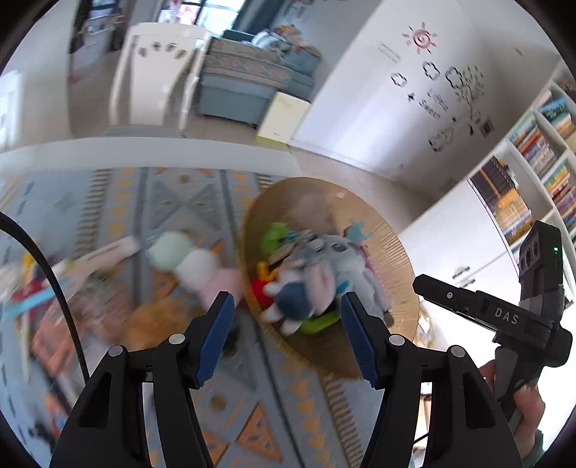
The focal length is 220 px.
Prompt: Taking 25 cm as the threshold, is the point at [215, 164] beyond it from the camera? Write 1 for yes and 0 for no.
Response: 1

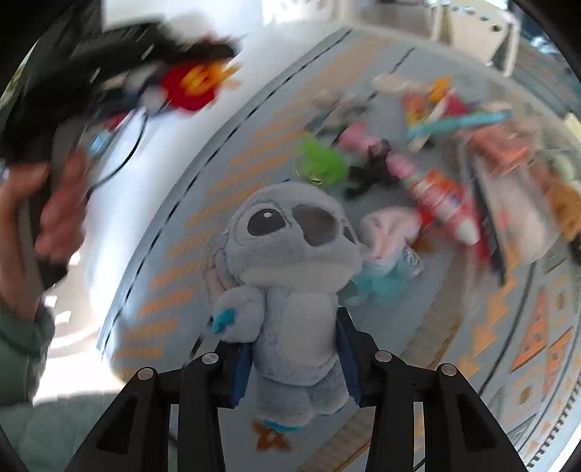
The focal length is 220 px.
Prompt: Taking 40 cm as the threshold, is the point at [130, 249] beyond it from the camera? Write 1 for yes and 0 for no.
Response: 0

